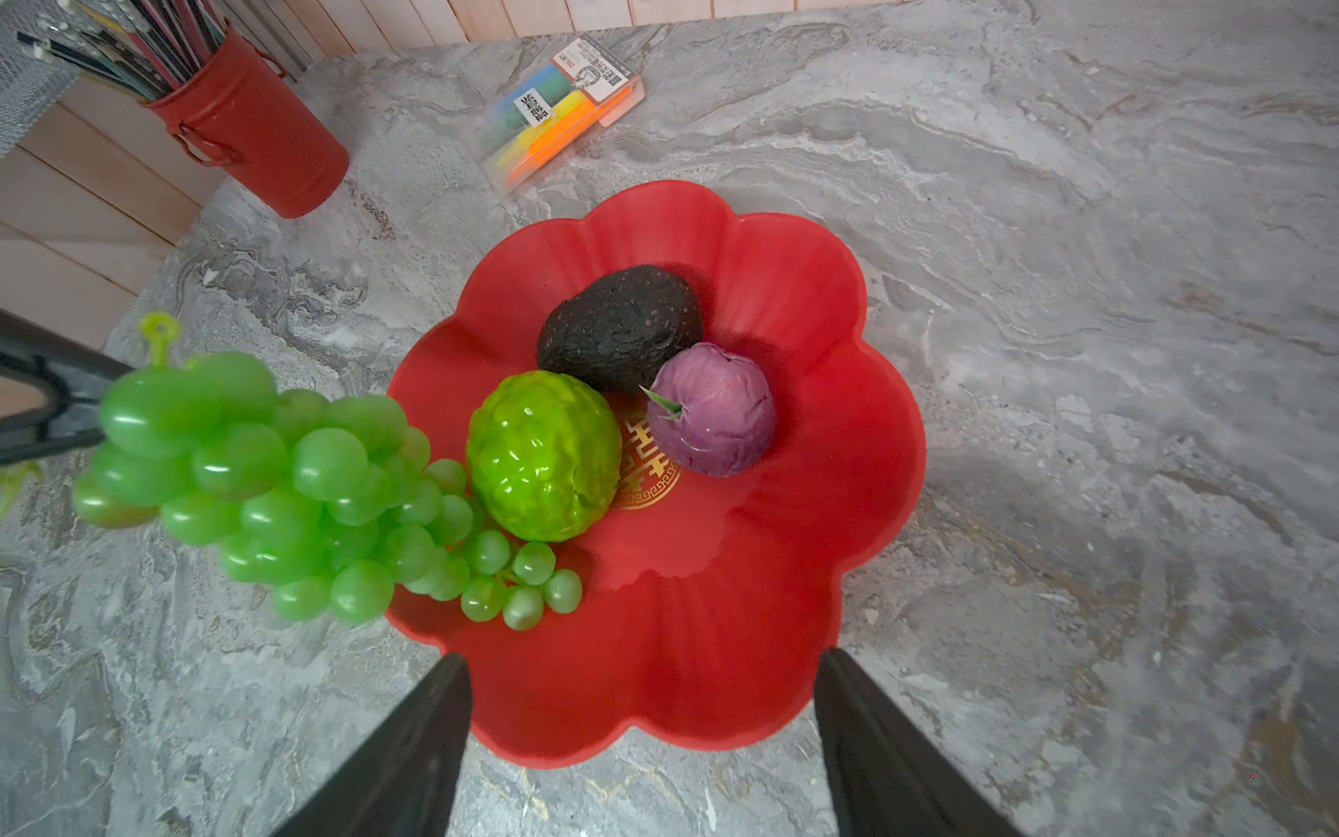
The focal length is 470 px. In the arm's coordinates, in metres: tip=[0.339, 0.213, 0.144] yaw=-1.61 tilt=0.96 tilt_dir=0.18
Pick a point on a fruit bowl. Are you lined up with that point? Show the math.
Fruit bowl: at (713, 565)
Going straight down, the gripper lands at: (721, 673)
Offset right in the image ≈ -0.007 m
Offset up in the image ≈ 0.043 m
Image right, in the arm's axes = (cos(yaw), sin(yaw)) = (cos(-1.61), sin(-1.61)) = (-0.039, -0.999)
Image up, in the arm's axes = (-sin(yaw), cos(yaw)) = (0.999, -0.039)
Move = offset right * image right + offset up * image up = -0.007 * (-0.039, -0.999) + 0.043 * (0.999, -0.039) = (0.043, 0.005) m
New position = tip + move = (0.339, 0.213) + (0.043, 0.005) = (0.382, 0.218) m
Length of the move = sqrt(0.043^2 + 0.005^2) = 0.043 m
Lined up (within 0.02 m)? 0.043 >= 0.02, so no
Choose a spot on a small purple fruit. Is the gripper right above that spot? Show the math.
Small purple fruit: at (708, 411)
Going straight down, the gripper lands at: (721, 673)
Offset right in the image ≈ 0.004 m
Offset up in the image ≈ 0.092 m
Image right, in the arm's axes = (cos(yaw), sin(yaw)) = (cos(-1.61), sin(-1.61)) = (-0.039, -0.999)
Image up, in the arm's axes = (-sin(yaw), cos(yaw)) = (0.999, -0.039)
Move = offset right * image right + offset up * image up = 0.004 * (-0.039, -0.999) + 0.092 * (0.999, -0.039) = (0.092, -0.008) m
New position = tip + move = (0.339, 0.213) + (0.092, -0.008) = (0.431, 0.205) m
Length of the move = sqrt(0.092^2 + (-0.008)^2) = 0.092 m
Lined up (within 0.02 m)? 0.092 >= 0.02, so no
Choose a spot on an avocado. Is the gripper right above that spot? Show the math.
Avocado: at (611, 335)
Going straight down, the gripper lands at: (721, 673)
Offset right in the image ≈ -0.042 m
Offset up in the image ≈ 0.137 m
Image right, in the arm's axes = (cos(yaw), sin(yaw)) = (cos(-1.61), sin(-1.61)) = (-0.039, -0.999)
Image up, in the arm's axes = (-sin(yaw), cos(yaw)) = (0.999, -0.039)
Move = offset right * image right + offset up * image up = -0.042 * (-0.039, -0.999) + 0.137 * (0.999, -0.039) = (0.139, 0.037) m
New position = tip + move = (0.339, 0.213) + (0.139, 0.037) = (0.478, 0.250) m
Length of the move = sqrt(0.139^2 + 0.037^2) = 0.144 m
Lined up (within 0.02 m)? 0.144 >= 0.02, so no
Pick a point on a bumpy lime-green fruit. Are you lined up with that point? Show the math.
Bumpy lime-green fruit: at (541, 451)
Going straight down, the gripper lands at: (721, 673)
Offset right in the image ≈ -0.064 m
Offset up in the image ≈ 0.078 m
Image right, in the arm's axes = (cos(yaw), sin(yaw)) = (cos(-1.61), sin(-1.61)) = (-0.039, -0.999)
Image up, in the arm's axes = (-sin(yaw), cos(yaw)) = (0.999, -0.039)
Move = offset right * image right + offset up * image up = -0.064 * (-0.039, -0.999) + 0.078 * (0.999, -0.039) = (0.080, 0.061) m
New position = tip + move = (0.339, 0.213) + (0.080, 0.061) = (0.419, 0.274) m
Length of the move = sqrt(0.080^2 + 0.061^2) = 0.101 m
Lined up (within 0.02 m)? 0.101 >= 0.02, so no
